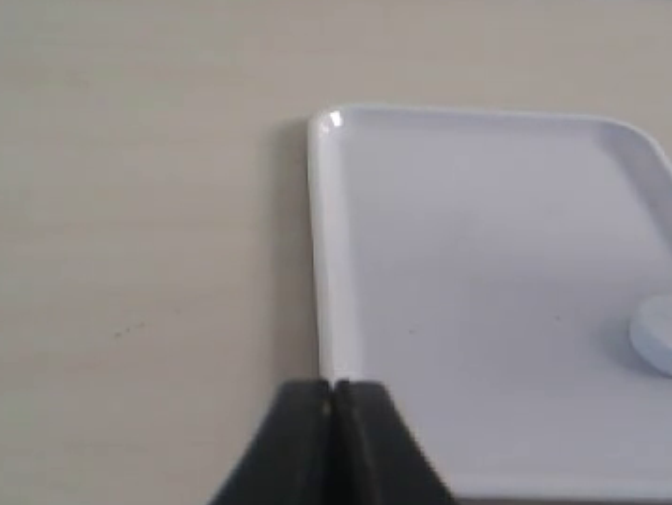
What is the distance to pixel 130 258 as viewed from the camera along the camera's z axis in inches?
15.64

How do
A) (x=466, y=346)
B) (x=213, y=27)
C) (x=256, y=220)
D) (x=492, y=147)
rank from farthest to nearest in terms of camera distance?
(x=213, y=27) > (x=492, y=147) > (x=256, y=220) > (x=466, y=346)

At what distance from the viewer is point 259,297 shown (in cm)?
38.5

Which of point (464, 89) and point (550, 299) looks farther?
point (464, 89)

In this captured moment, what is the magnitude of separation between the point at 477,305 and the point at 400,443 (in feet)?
0.98

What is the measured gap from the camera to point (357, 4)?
637mm

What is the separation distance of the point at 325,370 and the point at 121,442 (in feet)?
0.26

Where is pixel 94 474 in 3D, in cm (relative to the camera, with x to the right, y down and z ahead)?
(-7.9, 7.3, 30.9)

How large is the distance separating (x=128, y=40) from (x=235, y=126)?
4.67 inches

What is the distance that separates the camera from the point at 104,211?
0.42 m

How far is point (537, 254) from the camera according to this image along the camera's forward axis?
42.7 centimetres

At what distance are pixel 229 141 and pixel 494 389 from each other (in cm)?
20.1

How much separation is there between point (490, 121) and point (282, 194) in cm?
13.6

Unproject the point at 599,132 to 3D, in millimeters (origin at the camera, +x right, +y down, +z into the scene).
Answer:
(147, -67, 515)

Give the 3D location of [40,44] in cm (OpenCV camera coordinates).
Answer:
(-17.5, -12.4, 54.4)

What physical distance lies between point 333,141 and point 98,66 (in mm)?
152

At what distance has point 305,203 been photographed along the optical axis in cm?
44.1

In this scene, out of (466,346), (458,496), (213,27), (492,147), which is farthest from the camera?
(213,27)

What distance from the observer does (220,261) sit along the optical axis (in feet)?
1.31

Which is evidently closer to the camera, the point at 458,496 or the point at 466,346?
the point at 458,496

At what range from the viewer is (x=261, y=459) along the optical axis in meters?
0.10

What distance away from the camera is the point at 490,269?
16.27 inches

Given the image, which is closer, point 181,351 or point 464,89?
point 181,351
